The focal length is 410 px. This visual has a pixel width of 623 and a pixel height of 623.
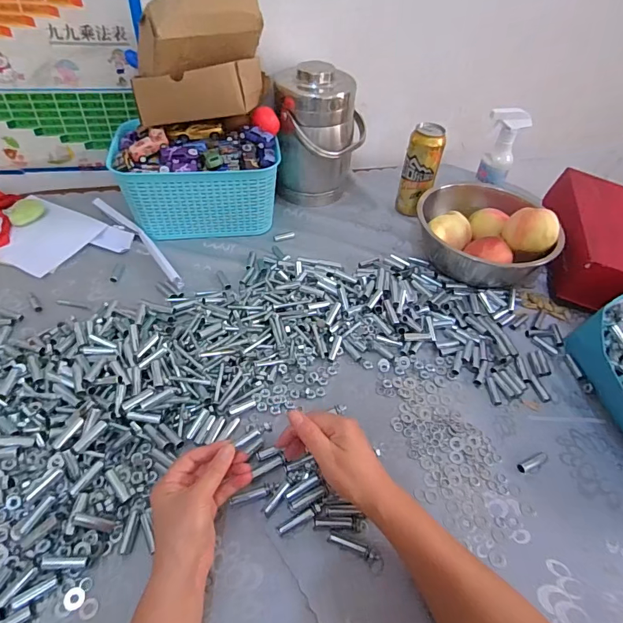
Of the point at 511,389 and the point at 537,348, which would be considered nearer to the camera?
the point at 511,389

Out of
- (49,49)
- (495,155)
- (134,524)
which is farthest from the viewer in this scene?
(495,155)

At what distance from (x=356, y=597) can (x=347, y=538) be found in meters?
0.05

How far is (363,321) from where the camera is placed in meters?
0.61

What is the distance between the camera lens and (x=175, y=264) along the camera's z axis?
70.3 centimetres

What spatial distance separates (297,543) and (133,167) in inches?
23.33

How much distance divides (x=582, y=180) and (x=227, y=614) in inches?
34.21

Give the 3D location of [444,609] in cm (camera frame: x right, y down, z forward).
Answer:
(11.5, 25.9, 35.7)

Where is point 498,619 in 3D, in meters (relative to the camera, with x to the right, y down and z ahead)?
(0.153, 0.252, 0.337)

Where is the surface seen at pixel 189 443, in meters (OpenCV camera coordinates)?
(-0.143, 0.156, 0.485)

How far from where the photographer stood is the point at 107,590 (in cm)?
39.2

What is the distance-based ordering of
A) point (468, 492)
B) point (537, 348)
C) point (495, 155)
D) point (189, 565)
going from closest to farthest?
point (189, 565), point (468, 492), point (537, 348), point (495, 155)

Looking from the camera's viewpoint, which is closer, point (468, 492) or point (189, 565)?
point (189, 565)

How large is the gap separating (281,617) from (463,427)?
29.9 centimetres

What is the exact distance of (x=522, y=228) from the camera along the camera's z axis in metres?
0.66

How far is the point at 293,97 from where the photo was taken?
0.72 m

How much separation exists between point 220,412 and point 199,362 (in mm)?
73

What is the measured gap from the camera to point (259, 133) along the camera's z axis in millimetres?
700

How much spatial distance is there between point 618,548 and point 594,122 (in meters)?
1.07

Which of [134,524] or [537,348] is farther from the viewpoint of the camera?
[537,348]

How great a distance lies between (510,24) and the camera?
0.90 metres

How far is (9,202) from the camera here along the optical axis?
2.574ft

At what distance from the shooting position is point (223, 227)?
75.1 cm
